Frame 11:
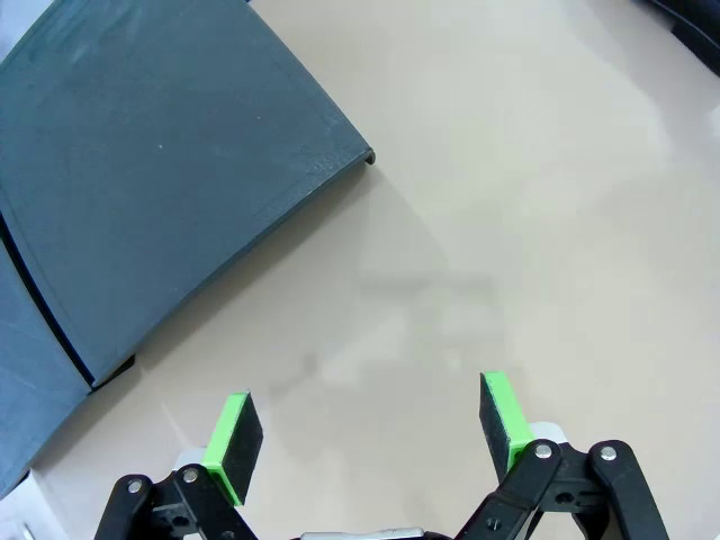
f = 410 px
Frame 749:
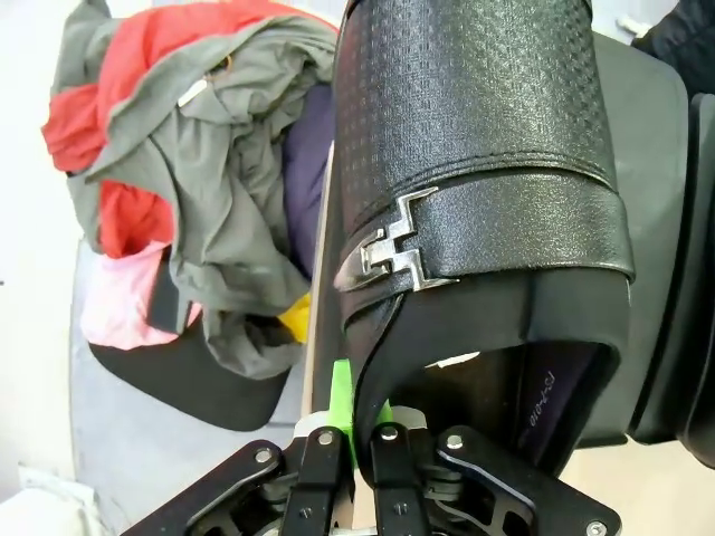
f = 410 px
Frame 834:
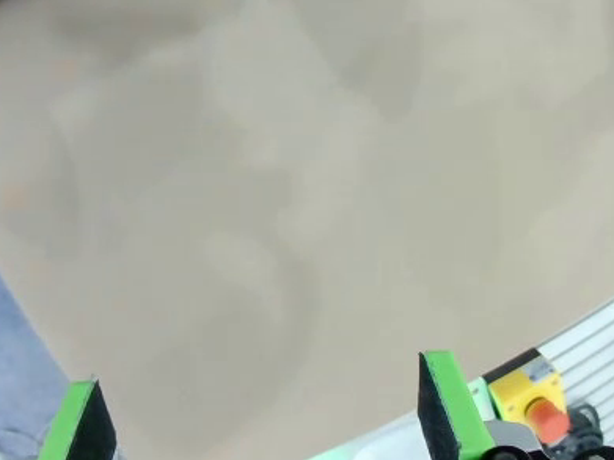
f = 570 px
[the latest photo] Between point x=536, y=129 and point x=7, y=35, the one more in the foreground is point x=7, y=35.
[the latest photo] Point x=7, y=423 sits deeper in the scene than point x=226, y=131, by 1.03 m.
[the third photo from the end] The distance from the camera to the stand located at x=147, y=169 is 0.20 m.
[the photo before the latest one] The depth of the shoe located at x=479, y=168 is 0.08 m.
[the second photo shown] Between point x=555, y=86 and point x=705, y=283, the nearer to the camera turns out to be point x=555, y=86.
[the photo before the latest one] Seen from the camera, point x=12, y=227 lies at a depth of 1.20 m.
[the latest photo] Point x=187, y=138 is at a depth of 0.34 m.
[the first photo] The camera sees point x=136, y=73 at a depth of 0.19 m.
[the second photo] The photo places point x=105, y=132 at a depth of 0.43 m.
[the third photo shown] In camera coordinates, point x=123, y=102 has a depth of 0.33 m.
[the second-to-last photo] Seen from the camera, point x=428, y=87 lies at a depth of 0.09 m.
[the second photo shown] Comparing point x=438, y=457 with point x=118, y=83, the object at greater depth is point x=118, y=83.
